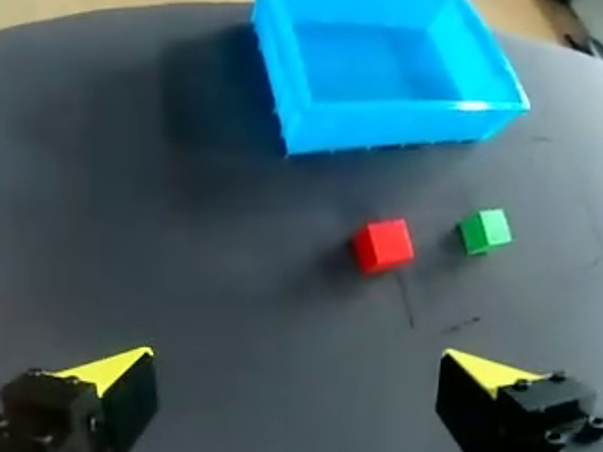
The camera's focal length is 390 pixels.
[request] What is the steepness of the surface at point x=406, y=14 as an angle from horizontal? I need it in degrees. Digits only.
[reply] 85
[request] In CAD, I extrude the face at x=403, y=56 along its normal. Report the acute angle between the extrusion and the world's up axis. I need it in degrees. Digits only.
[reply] 2
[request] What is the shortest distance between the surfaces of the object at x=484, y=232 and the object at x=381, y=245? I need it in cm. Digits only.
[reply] 7
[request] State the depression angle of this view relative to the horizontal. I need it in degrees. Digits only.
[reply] 66
